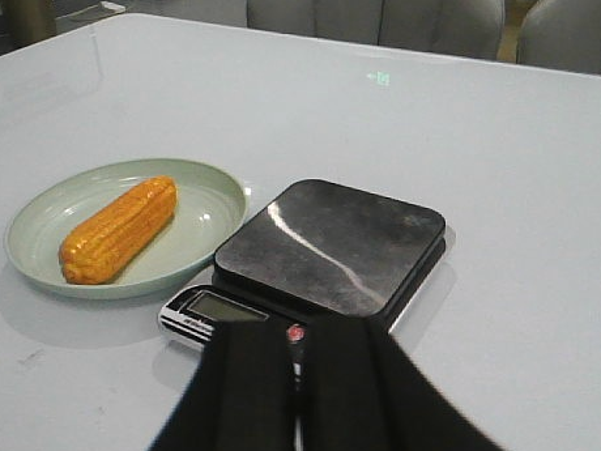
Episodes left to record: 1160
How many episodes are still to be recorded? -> There are 1160 episodes left to record.
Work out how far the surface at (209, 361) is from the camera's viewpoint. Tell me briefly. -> About 0.10 m from the camera.
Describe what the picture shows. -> A plate holding an orange, corn-shaped item sits beside a black digital scale on a white table, with dark gripper fingers at the bottom edge.
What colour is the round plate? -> The plate is pale green.
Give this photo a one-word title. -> Tabletop
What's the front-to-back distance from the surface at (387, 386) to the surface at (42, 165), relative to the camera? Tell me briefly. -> By about 0.59 m.
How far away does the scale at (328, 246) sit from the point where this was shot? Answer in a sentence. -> The scale at (328, 246) sits about 0.47 m away.
